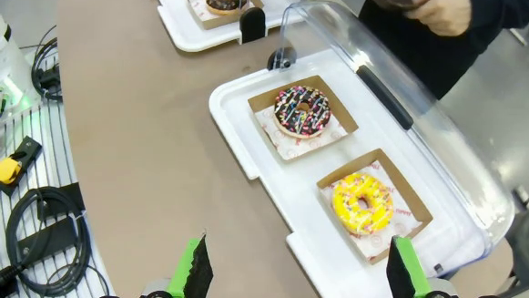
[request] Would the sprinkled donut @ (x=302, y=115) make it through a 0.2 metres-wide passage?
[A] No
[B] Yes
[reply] B
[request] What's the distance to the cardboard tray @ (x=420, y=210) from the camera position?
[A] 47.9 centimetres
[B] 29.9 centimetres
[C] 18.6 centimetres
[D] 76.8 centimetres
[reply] A
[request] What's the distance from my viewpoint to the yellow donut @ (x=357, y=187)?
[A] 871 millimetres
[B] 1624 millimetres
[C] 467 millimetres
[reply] C
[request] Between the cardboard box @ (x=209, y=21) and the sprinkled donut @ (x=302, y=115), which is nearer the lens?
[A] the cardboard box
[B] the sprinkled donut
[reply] B
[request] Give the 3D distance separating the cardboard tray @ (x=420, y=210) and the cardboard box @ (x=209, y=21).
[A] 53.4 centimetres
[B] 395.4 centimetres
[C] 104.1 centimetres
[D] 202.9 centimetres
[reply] A
